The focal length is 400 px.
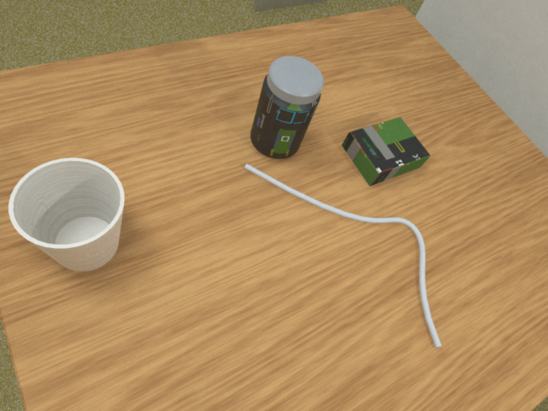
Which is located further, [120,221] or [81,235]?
[81,235]

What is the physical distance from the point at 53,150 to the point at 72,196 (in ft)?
0.307

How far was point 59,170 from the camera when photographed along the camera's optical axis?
1.122 feet

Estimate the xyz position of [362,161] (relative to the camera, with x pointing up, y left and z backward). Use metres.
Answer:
(0.054, -0.109, -0.496)

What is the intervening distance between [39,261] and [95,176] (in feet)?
0.323

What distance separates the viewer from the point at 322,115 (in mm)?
545

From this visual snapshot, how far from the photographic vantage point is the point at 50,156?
42.6 cm

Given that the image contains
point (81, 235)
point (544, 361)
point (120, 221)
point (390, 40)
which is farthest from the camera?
point (390, 40)

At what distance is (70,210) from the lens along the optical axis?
381 millimetres

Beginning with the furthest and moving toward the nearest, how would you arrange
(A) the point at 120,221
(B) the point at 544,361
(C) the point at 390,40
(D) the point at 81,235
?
(C) the point at 390,40 → (B) the point at 544,361 → (D) the point at 81,235 → (A) the point at 120,221

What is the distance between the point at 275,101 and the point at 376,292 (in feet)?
0.743

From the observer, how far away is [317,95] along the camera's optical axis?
41.3 centimetres

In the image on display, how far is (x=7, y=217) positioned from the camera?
38.3cm

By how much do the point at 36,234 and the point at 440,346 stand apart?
1.284 feet

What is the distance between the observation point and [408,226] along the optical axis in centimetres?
47.8

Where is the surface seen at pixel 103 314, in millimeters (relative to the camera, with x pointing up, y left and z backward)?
(-97, 152, -359)

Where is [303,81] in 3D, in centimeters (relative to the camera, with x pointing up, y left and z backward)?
(12.5, -3.0, -40.9)

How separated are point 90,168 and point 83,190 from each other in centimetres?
3.1

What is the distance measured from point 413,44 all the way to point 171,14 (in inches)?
61.00

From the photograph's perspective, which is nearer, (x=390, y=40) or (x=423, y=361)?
(x=423, y=361)

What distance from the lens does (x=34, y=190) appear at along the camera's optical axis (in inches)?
13.18

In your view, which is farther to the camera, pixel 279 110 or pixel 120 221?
pixel 279 110

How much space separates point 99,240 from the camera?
1.042 feet
